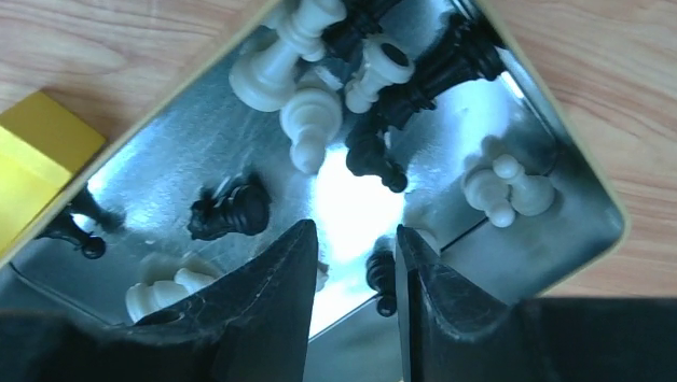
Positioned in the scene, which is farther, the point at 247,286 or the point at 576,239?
the point at 576,239

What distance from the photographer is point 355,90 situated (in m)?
0.146

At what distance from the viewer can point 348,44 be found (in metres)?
0.130

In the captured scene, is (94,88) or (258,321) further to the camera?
(94,88)

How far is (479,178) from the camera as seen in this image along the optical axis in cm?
16.4

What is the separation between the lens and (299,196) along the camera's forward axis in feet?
0.572

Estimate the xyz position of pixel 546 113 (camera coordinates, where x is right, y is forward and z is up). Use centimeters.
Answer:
(7.2, 15.3, 2.7)

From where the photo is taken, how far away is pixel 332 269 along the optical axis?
19.3 centimetres

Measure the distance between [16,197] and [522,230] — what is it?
0.174m

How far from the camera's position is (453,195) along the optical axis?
0.174 meters

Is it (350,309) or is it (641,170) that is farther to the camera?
(350,309)

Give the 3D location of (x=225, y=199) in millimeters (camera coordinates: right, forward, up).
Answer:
(-39, 168, -3)

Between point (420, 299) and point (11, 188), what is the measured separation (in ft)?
0.472

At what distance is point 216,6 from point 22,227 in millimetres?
103

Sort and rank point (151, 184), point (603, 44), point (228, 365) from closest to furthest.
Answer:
point (228, 365) < point (603, 44) < point (151, 184)

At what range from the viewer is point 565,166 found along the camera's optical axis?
0.159 metres

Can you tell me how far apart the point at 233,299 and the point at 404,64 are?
3.36 inches

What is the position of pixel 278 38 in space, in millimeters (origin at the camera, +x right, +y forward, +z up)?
(-16, 129, 43)

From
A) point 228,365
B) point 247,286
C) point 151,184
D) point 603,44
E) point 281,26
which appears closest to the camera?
point 228,365

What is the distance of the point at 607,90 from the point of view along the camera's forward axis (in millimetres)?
155

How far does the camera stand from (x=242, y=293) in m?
0.092

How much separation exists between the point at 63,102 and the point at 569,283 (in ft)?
0.694

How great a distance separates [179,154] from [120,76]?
3.1 cm
